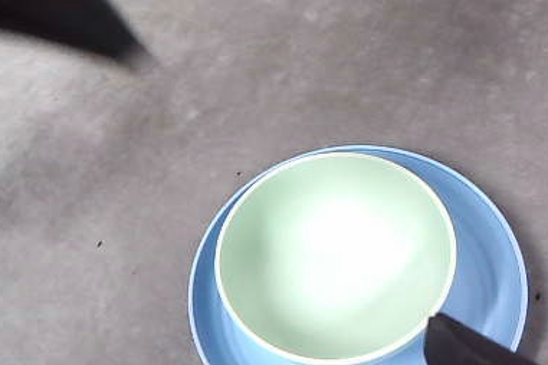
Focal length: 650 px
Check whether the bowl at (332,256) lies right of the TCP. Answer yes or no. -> Yes
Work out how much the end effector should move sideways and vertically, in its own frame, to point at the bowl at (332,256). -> Right 9.6 cm, then down 13.0 cm
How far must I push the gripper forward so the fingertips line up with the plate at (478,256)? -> 24.6 cm
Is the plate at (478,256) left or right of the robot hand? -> Right
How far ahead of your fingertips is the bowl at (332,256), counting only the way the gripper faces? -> 27.7 cm
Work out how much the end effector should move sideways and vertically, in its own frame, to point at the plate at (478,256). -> Right 17.6 cm, then down 11.3 cm
